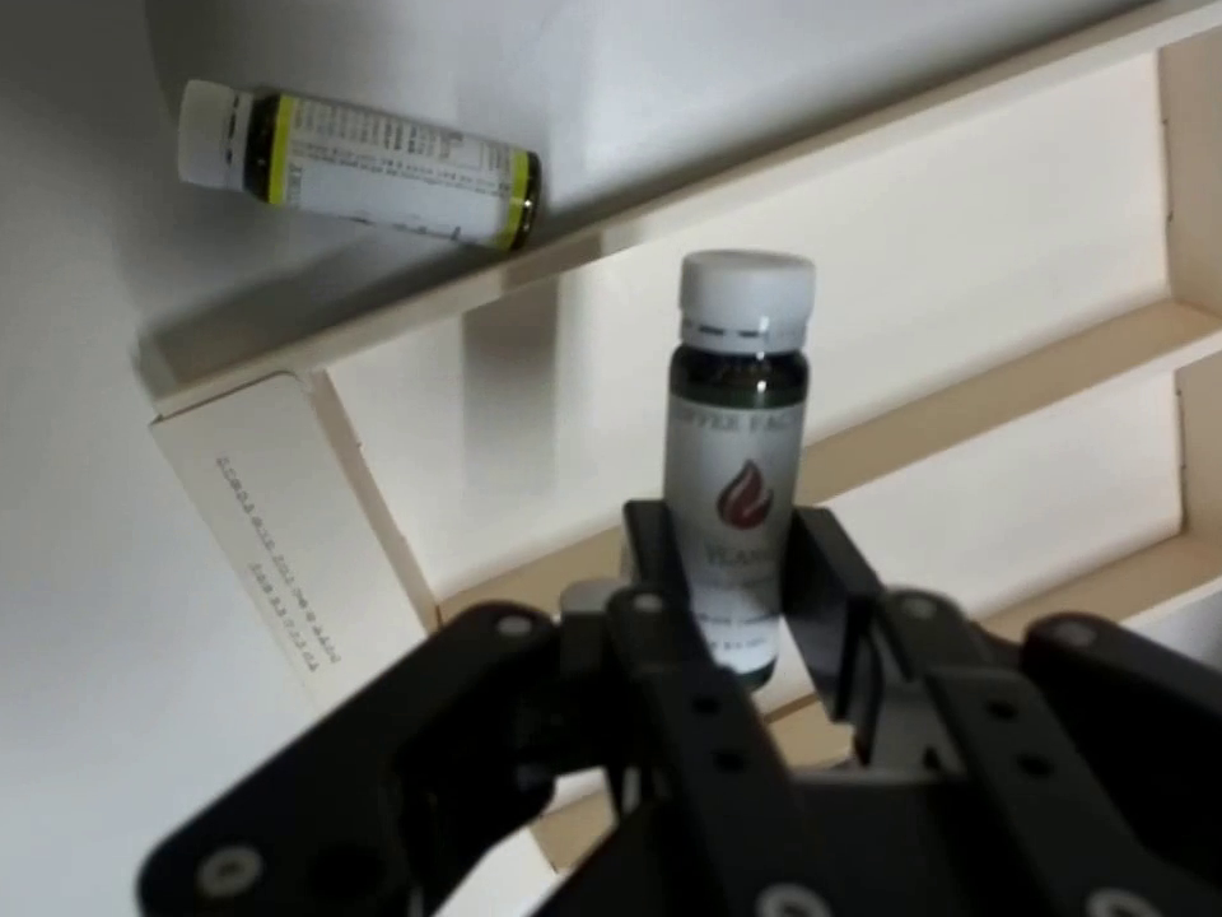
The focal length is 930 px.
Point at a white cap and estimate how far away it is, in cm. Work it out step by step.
Location: (744, 288)
Edges: (680, 301), (812, 301)
Size in pixels = 812 - 680 = 132 px
Real size ≈ 2.1 cm
Distance from the camera = focal length × real size / size in pixels = 930 × 2.1 / 132 = 14.8 cm
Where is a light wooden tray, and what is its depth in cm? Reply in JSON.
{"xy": [1010, 214], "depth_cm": 25.9}
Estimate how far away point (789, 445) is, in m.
0.15
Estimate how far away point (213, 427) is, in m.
0.21
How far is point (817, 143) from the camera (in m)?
0.23
